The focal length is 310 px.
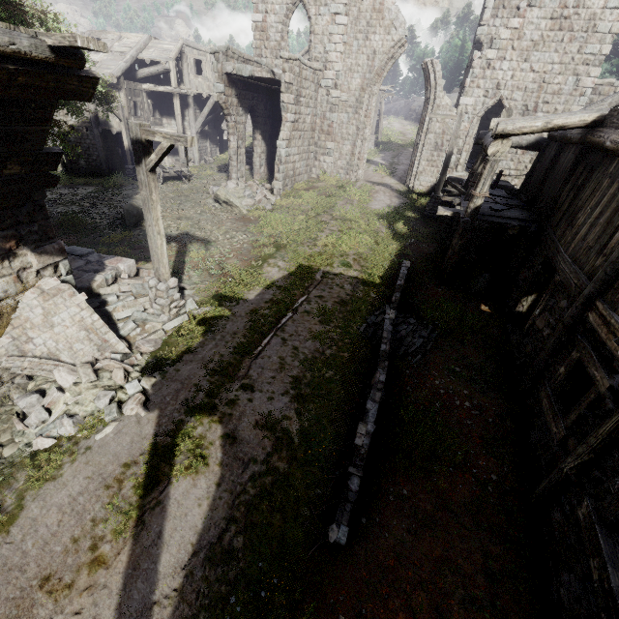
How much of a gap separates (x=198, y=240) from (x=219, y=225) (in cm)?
176

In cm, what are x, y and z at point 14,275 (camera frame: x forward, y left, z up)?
(605, 576, 67)

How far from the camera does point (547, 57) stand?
1577cm

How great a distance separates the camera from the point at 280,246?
13.0 metres

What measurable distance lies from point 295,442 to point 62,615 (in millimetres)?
3692

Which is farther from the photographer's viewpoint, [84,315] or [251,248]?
[251,248]

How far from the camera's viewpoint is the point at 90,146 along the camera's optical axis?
22.3m

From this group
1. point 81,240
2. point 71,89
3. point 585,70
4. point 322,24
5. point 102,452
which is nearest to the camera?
point 71,89

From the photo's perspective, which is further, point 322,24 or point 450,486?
point 322,24

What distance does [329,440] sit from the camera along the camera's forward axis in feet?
20.0

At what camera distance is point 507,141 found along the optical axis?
350 inches

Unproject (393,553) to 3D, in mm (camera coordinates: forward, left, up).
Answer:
(4684, -1266, -3696)

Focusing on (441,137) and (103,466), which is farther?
(441,137)

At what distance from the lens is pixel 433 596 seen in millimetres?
4312

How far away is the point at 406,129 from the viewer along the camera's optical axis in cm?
4316

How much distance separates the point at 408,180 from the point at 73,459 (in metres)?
21.7

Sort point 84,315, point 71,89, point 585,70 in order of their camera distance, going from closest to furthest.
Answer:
point 71,89 → point 84,315 → point 585,70

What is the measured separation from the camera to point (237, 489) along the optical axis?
5086 millimetres

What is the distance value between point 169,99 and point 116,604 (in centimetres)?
3038

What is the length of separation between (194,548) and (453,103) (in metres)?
59.3

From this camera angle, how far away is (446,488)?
5504 mm

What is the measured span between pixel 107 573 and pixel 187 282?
776 cm

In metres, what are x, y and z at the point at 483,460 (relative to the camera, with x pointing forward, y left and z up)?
(5.98, -3.35, -2.92)
